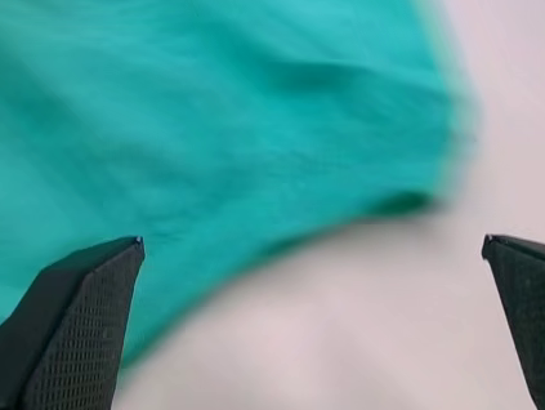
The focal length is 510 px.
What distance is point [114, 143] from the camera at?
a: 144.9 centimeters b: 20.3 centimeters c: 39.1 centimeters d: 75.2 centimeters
b

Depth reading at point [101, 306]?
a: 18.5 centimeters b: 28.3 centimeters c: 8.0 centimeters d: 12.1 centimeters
c

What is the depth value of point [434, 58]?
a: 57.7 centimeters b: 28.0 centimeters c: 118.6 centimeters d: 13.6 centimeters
b

